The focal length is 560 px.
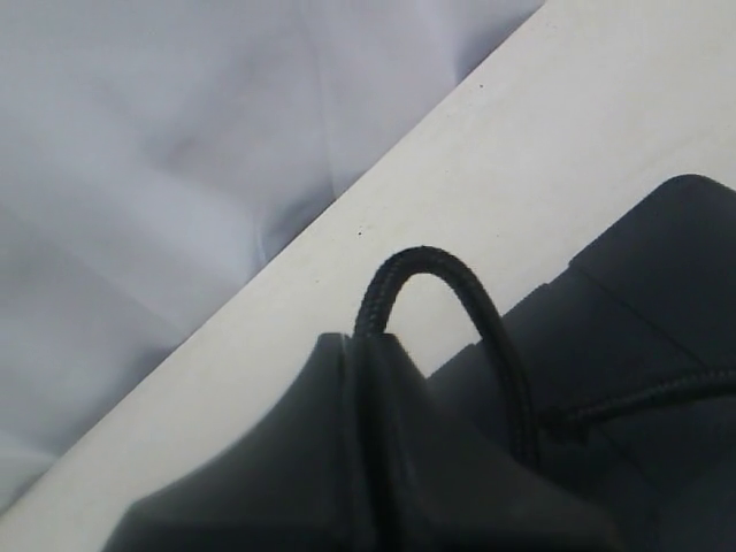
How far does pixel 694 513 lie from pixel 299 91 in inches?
11.91

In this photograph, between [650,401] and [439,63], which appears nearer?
[650,401]

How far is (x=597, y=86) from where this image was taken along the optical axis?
355 millimetres

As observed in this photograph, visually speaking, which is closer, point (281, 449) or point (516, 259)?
point (281, 449)

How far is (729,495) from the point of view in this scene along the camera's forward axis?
0.16m

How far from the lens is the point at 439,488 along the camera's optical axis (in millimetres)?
65

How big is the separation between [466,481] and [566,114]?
0.33 metres

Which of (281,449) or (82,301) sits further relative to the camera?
(82,301)

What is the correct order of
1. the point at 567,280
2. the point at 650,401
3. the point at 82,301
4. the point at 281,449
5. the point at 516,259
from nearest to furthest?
the point at 281,449 < the point at 650,401 < the point at 567,280 < the point at 516,259 < the point at 82,301

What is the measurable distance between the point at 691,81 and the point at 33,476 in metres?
0.50

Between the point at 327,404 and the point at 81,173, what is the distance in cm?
28.8

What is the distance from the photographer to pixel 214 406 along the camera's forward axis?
35.9cm

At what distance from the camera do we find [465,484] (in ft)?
0.22

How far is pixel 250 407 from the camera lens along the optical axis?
0.34m

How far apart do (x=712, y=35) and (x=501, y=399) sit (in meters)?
0.27

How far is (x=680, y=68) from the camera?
0.33 meters

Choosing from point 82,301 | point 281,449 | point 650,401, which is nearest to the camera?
point 281,449

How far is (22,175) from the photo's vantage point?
308 mm

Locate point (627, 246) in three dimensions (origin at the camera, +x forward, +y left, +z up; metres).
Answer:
(0.217, -0.099, 0.001)

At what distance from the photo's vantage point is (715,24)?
33.8 cm

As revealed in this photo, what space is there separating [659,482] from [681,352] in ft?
0.14

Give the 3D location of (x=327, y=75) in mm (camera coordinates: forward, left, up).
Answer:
(368, 25, 113)

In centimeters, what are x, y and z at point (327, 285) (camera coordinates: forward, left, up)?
(36.9, 2.5, -2.4)
